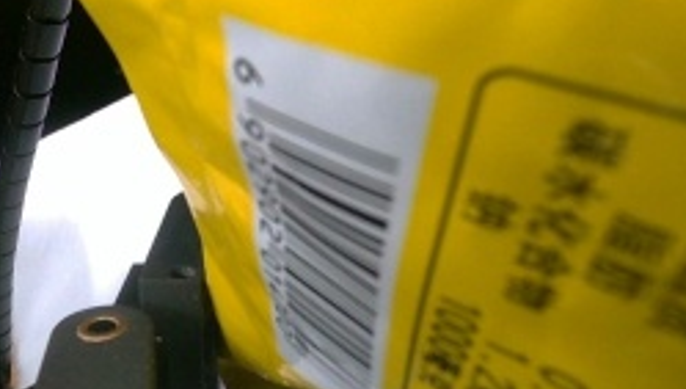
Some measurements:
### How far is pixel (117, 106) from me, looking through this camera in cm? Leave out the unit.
36.7

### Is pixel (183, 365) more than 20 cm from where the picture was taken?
Nope.

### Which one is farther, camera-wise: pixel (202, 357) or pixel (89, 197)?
pixel (89, 197)

